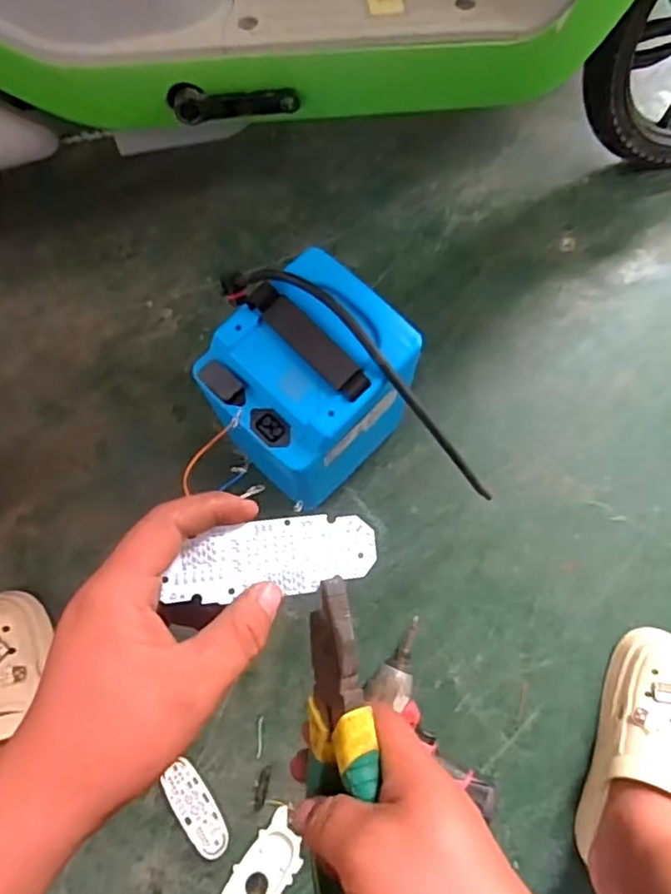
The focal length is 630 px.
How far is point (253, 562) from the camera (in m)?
0.306
